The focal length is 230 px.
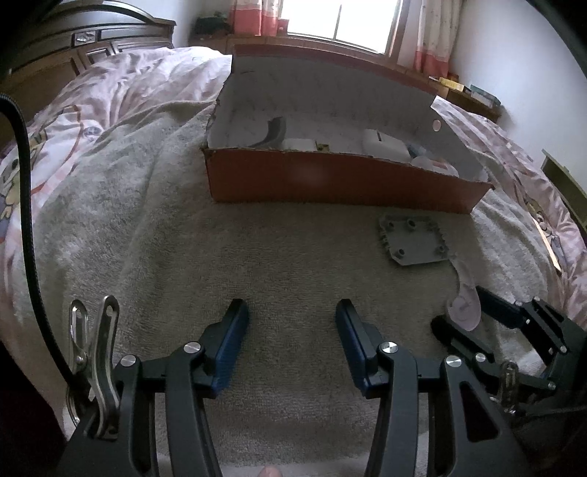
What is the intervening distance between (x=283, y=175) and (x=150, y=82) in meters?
0.527

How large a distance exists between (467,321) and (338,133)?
23.3cm

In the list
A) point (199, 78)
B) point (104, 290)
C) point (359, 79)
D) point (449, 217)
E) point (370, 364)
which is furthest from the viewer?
point (199, 78)

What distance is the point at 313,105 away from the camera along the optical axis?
24.9 centimetres

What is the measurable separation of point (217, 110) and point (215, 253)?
4.50 inches

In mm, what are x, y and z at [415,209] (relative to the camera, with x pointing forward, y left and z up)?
(186, -113, 35)

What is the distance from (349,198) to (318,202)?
0.079ft

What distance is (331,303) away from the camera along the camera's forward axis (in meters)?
0.130

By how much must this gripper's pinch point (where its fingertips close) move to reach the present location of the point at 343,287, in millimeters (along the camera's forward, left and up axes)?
(6, -31, 10)

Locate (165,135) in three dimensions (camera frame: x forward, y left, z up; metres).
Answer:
(0.202, 0.145, 0.126)

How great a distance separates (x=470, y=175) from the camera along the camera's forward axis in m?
0.201

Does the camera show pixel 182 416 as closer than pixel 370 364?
Yes

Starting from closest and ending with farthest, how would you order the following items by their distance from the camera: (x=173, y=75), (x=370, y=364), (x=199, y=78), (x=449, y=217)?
(x=370, y=364), (x=449, y=217), (x=199, y=78), (x=173, y=75)

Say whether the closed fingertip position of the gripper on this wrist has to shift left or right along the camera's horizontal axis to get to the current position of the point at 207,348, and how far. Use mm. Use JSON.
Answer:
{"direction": "left", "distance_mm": 32}

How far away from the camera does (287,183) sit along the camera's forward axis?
148 mm

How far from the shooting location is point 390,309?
13.3 cm

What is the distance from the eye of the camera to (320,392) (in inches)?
3.99

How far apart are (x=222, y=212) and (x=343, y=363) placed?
0.414ft

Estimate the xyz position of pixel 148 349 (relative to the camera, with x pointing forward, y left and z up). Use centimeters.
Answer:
(9.6, 8.0, -5.7)

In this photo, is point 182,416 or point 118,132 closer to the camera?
point 182,416

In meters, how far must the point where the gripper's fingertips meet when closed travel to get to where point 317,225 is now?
0.061

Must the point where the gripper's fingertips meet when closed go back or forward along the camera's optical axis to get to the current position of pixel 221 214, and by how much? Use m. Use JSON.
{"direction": "forward", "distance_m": 0.023}

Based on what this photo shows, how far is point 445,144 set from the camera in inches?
9.18

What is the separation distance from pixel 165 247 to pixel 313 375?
11.9cm

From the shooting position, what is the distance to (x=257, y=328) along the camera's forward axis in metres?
0.116

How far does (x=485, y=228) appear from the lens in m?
0.200

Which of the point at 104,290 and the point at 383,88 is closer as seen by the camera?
the point at 104,290
